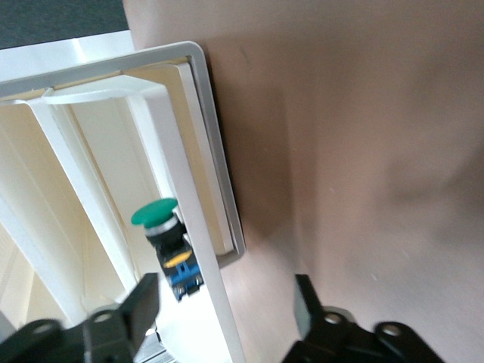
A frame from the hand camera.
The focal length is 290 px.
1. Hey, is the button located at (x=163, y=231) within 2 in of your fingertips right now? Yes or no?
No.
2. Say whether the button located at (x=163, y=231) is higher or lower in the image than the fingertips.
Higher.
